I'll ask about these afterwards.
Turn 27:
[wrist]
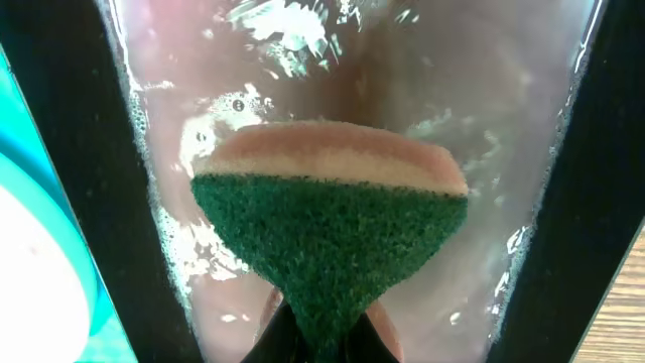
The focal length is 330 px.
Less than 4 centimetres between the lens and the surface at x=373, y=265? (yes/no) No.
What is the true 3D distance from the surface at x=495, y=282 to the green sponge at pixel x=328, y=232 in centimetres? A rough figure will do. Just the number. 14
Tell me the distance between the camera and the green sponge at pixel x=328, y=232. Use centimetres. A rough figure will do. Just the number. 7
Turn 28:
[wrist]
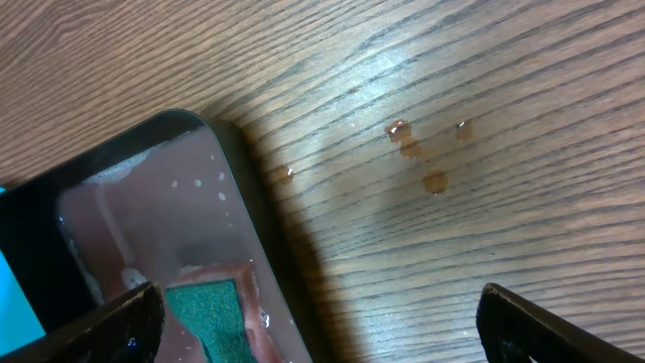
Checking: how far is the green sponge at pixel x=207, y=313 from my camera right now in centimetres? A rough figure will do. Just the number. 20
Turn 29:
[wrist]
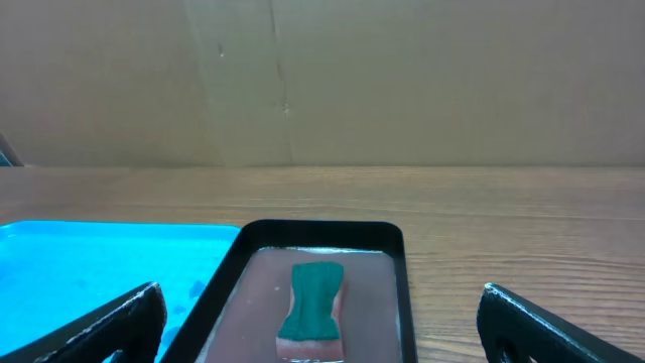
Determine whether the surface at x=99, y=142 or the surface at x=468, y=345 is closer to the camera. surface at x=468, y=345
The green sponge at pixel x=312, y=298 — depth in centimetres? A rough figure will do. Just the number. 30
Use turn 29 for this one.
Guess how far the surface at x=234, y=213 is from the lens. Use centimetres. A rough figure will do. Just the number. 51
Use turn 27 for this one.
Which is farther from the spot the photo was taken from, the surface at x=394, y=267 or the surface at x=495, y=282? surface at x=495, y=282
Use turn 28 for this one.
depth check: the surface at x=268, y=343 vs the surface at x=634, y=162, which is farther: surface at x=268, y=343
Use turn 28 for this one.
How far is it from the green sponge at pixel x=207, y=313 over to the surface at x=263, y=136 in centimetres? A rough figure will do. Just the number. 12
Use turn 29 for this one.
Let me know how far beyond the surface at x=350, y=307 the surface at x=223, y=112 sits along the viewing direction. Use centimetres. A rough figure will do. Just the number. 31
